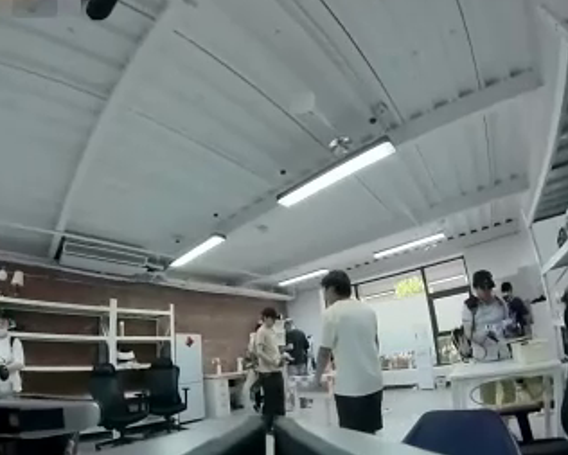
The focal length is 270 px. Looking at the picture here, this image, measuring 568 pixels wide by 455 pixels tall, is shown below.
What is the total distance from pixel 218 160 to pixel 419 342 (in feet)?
15.957

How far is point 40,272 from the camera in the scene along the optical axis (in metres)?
3.493

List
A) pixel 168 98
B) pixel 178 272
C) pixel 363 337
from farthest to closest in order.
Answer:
1. pixel 178 272
2. pixel 168 98
3. pixel 363 337

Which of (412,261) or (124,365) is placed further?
(412,261)

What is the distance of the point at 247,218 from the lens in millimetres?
3537

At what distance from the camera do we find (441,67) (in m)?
1.914

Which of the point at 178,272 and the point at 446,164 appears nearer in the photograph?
the point at 446,164

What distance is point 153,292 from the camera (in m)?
4.750

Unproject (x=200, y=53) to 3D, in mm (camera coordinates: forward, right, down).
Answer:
(1709, -541, -1202)

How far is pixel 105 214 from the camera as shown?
10.401 feet

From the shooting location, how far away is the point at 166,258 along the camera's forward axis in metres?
4.584

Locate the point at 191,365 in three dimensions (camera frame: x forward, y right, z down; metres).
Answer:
(4.130, -1.617, 2.365)

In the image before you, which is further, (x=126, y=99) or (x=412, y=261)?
(x=412, y=261)

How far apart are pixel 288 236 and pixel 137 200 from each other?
7.901 ft

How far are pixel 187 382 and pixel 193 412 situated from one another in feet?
1.812

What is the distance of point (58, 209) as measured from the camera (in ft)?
9.308

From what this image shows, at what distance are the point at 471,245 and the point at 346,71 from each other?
4.342 metres

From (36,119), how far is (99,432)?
3.949 m

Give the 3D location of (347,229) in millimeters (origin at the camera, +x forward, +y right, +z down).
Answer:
(4509, 1060, 15)

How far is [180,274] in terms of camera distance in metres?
5.264

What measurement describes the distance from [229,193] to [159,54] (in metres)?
1.777

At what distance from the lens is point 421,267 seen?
16.573 ft

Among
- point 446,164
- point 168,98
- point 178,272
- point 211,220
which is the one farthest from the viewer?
point 178,272
